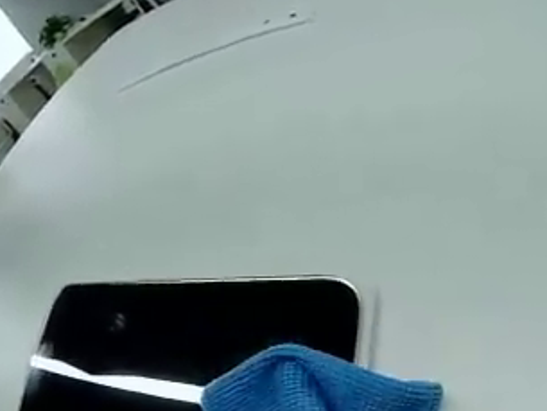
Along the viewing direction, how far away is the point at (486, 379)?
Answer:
0.116 m
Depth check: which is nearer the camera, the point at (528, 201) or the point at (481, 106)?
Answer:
the point at (528, 201)
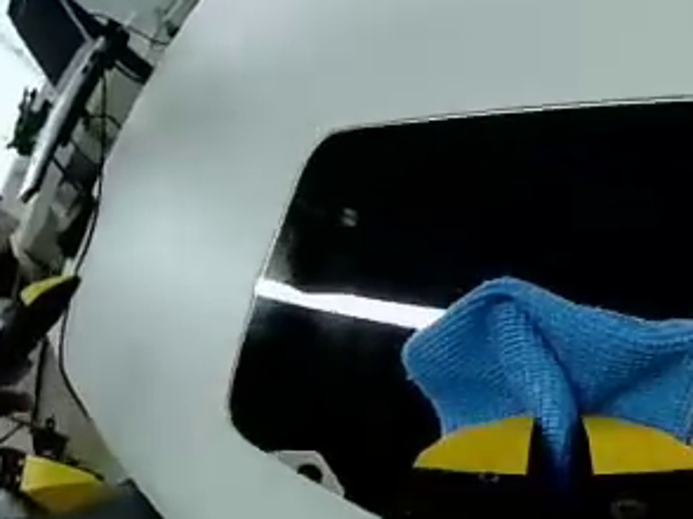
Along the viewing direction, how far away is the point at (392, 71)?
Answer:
0.270 m
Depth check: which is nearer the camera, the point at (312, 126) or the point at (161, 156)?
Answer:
the point at (312, 126)
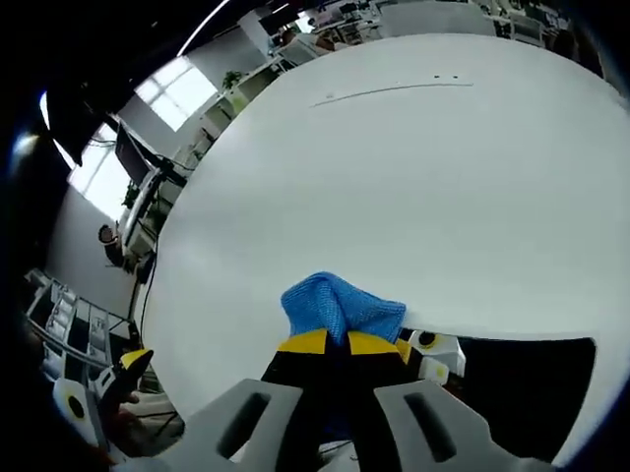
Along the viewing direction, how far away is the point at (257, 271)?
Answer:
0.210 m
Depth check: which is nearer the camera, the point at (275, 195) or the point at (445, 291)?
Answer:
the point at (445, 291)
